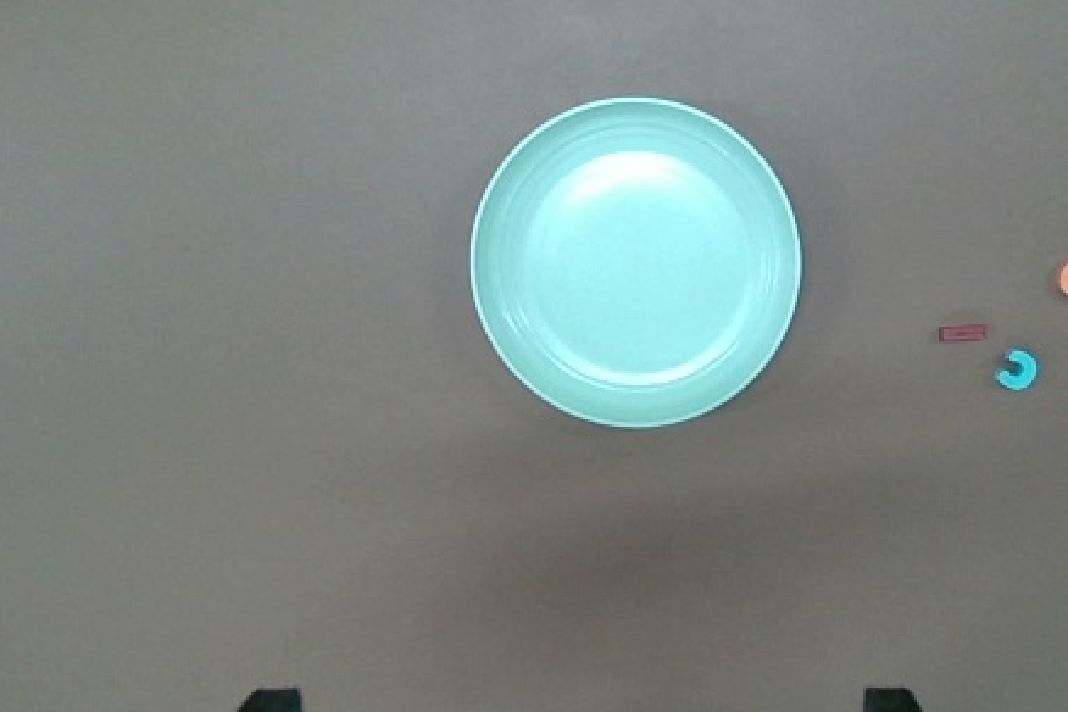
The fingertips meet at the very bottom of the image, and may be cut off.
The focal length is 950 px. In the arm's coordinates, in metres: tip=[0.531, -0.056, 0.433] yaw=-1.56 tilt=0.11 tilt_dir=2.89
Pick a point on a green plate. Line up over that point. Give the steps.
Green plate: at (635, 245)
Going straight down, the gripper lands at: (650, 316)
Gap right in the picture ≈ -0.009 m
Gap up in the picture ≈ 0.044 m
Picture right, in the arm's axes = (cos(yaw), sin(yaw)) = (cos(-1.56), sin(-1.56)) = (0.011, -1.000)
Picture up, in the arm's axes = (-sin(yaw), cos(yaw)) = (1.000, 0.011)
Move = gap right * picture right + gap up * picture up = -0.009 * (0.011, -1.000) + 0.044 * (1.000, 0.011) = (0.044, 0.009) m
Goal = tip + move = (0.531, -0.056) + (0.044, 0.009) = (0.575, -0.047) m
Distance to move = sqrt(0.044^2 + 0.009^2) = 0.045 m
Lined up already (within 0.02 m)? 0.045 >= 0.02, so no
